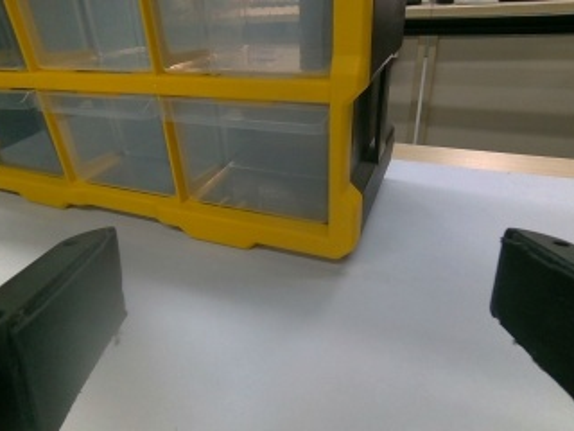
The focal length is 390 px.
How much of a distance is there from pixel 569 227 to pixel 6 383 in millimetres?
344

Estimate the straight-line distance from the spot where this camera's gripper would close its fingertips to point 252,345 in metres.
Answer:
0.117

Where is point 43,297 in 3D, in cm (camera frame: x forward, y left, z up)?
(6.3, 4.1, -1.4)

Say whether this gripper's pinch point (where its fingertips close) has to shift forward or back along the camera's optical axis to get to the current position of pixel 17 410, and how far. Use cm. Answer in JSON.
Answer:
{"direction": "back", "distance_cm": 5.5}

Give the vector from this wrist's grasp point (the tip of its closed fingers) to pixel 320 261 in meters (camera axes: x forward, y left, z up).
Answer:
(0.157, -0.019, -0.025)

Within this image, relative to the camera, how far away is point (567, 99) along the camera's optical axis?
1.299m

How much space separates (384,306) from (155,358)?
0.432ft

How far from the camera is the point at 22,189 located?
0.355m

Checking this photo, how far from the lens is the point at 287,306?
234mm

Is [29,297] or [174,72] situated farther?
[174,72]

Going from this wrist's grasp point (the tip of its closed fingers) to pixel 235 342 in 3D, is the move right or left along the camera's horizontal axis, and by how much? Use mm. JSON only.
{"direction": "left", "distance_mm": 32}

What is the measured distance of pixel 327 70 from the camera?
0.211 m

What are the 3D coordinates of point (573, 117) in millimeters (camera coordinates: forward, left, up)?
(1322, -945, 324)

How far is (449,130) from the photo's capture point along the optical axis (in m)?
1.457

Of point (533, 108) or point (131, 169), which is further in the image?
point (533, 108)

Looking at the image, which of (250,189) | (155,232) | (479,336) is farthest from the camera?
(155,232)

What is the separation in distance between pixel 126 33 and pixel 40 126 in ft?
0.450

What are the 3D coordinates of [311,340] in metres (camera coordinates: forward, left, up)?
(0.210, -0.013, -0.067)

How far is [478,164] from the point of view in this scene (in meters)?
0.448

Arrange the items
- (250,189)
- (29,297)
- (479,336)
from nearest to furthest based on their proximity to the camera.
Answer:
(29,297)
(479,336)
(250,189)

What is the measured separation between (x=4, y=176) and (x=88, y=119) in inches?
5.36

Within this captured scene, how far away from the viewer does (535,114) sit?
1348mm

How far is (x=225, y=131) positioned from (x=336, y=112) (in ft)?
0.273

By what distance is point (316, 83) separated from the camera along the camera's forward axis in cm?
21.2

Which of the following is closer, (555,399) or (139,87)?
(555,399)

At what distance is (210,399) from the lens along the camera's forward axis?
182 mm
